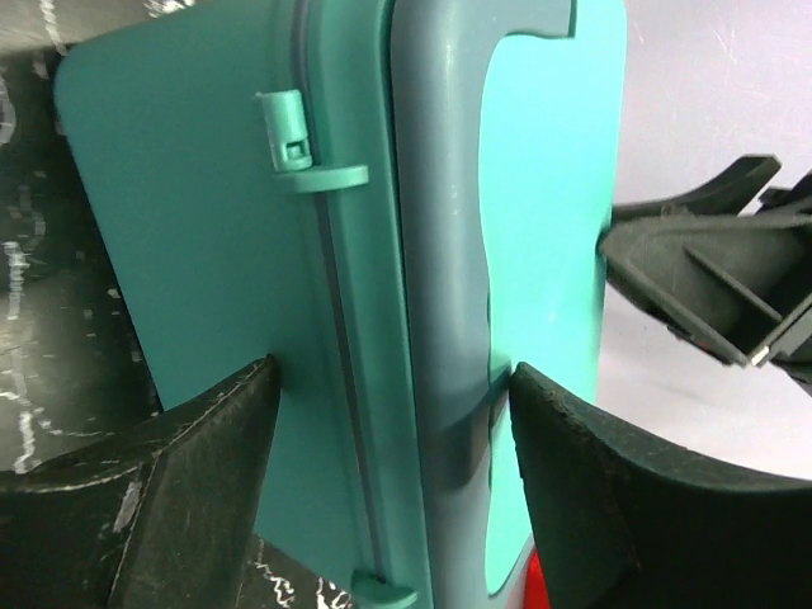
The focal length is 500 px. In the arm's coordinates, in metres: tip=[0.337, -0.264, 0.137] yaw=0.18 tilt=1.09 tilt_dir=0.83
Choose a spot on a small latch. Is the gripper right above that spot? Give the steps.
Small latch: pixel (283, 107)
Spot straight below the gripper: (390, 371)
Error right in the picture ≈ -0.040 m
Error up in the picture ≈ 0.070 m
Picture right, in the arm's axes = (cos(yaw), sin(yaw)) = (cos(0.18), sin(0.18)) = (0.984, 0.179)
Picture up, in the arm's axes = (-sin(yaw), cos(yaw)) = (-0.179, 0.984)
Move = error right × picture right + error up × picture up = -0.040 × (0.984, 0.179) + 0.070 × (-0.179, 0.984) = (-0.052, 0.062) m
Target = tip + move = (0.337, -0.264) + (-0.052, 0.062) = (0.285, -0.202) m
Distance to move = √((-0.052)² + 0.062²) = 0.081 m
Lined up (within 0.02 m)? 0.081 ≥ 0.02, so no
